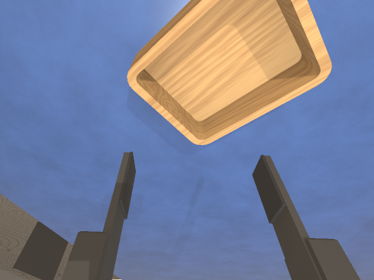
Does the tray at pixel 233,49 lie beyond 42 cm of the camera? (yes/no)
No.

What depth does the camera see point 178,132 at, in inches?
About 10.0 in.

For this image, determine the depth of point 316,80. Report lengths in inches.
About 6.7 in.

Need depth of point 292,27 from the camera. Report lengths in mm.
About 162 mm.

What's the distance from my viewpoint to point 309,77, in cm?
About 17.4 cm.

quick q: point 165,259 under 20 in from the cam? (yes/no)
No.

